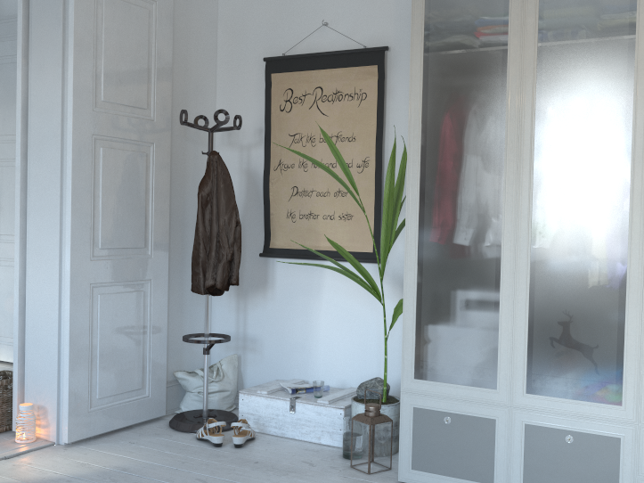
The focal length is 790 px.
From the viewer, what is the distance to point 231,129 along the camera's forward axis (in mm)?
4251

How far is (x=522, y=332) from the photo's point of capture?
3030 mm

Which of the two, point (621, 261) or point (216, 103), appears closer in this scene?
point (216, 103)

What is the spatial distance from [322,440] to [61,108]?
6.66 feet

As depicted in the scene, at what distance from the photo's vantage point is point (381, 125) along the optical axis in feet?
13.6

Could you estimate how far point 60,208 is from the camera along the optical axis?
3.81m

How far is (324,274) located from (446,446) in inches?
56.1

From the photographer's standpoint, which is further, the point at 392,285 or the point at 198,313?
the point at 198,313

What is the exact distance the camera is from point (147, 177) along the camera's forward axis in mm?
4178

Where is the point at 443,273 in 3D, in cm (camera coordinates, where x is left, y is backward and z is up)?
(-95, -615, -25)

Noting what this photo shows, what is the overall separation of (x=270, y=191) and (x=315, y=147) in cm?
38

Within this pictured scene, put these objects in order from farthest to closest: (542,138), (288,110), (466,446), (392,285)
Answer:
1. (542,138)
2. (288,110)
3. (392,285)
4. (466,446)

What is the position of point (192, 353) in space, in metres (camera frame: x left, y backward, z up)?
(0.75, -4.65, -0.65)

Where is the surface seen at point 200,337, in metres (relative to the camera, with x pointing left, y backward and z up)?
(0.66, -4.34, -0.52)

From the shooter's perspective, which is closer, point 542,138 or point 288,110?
point 288,110

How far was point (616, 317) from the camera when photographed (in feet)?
17.1

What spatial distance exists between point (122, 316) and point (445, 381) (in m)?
2.90

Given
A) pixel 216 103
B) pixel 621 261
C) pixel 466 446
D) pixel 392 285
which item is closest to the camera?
pixel 466 446

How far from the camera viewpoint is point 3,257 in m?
5.84

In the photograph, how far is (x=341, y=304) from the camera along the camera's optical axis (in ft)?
14.2

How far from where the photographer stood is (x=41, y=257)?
3.88m

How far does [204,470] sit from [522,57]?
7.18 ft

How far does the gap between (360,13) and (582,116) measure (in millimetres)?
2266
